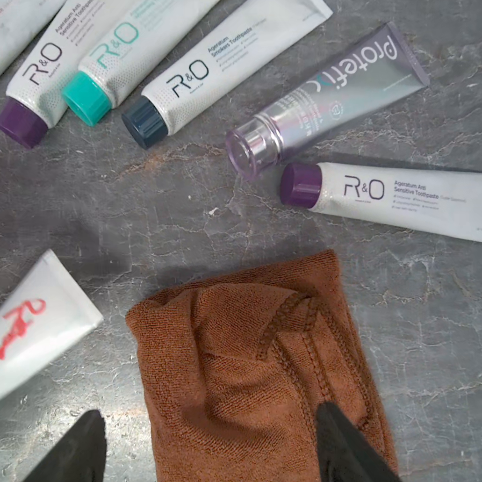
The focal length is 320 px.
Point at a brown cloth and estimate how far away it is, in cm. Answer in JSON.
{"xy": [250, 345], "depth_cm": 17.7}
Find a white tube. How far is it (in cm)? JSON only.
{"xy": [281, 12], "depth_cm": 23.2}
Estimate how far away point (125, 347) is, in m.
0.226
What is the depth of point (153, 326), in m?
0.181
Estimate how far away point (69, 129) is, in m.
0.233
